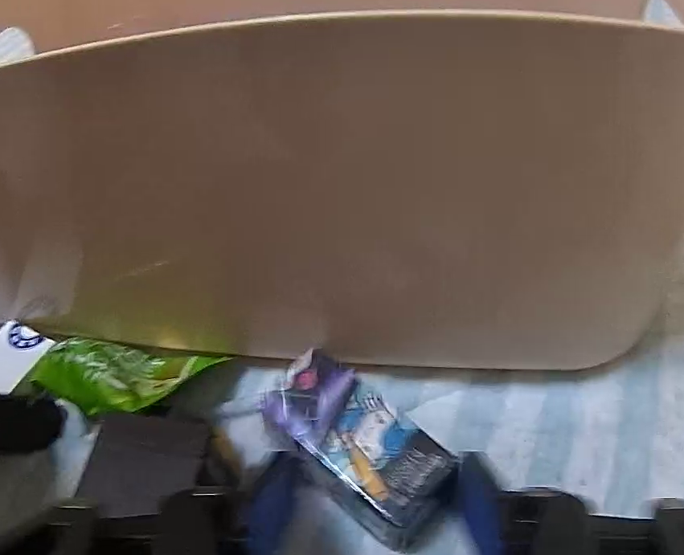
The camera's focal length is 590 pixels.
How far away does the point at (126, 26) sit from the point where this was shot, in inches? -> 11.9 inches
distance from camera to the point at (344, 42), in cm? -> 9.8 centimetres
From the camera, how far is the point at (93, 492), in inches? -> 5.2 inches
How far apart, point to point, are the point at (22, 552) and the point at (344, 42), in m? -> 0.097 metres
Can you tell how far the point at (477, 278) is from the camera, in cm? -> 14.1 centimetres
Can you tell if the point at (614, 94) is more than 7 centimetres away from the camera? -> Yes
